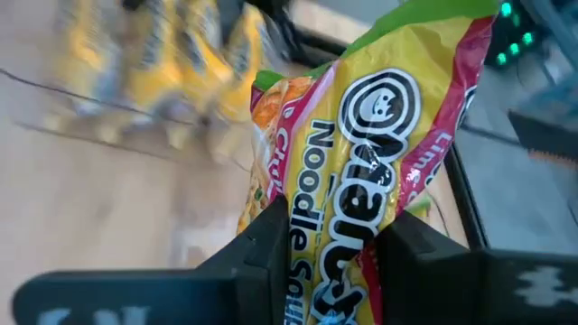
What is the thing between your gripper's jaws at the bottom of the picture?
a Maruchan noodle packet
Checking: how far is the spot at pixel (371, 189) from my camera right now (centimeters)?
approx. 7.8 centimeters
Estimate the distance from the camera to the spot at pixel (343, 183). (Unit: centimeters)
approx. 8.1 centimeters
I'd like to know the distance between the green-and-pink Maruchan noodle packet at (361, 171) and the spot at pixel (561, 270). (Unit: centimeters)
approx. 4.7 centimeters
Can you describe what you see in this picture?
My dark gripper is holding up a colourful Maruchan noodle packet, with a blurry pale surface, some yellow objects and dark equipment behind it.
